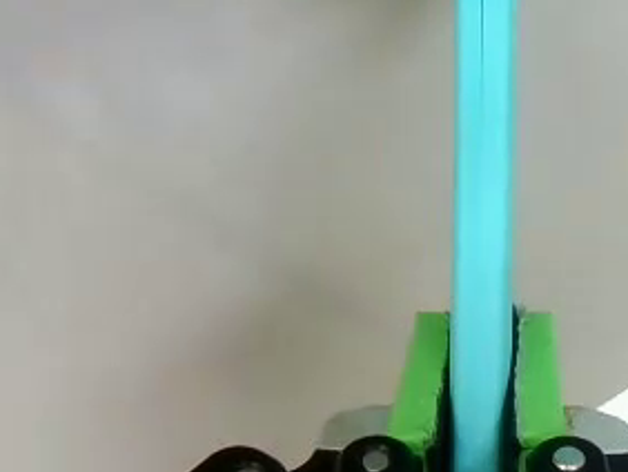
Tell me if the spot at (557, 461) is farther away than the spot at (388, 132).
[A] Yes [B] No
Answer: [B] No
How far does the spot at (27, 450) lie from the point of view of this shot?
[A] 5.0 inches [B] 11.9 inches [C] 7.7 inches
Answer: [B] 11.9 inches
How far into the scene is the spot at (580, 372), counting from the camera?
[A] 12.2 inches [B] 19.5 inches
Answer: [A] 12.2 inches
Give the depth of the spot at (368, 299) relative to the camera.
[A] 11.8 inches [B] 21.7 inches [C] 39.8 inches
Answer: [A] 11.8 inches
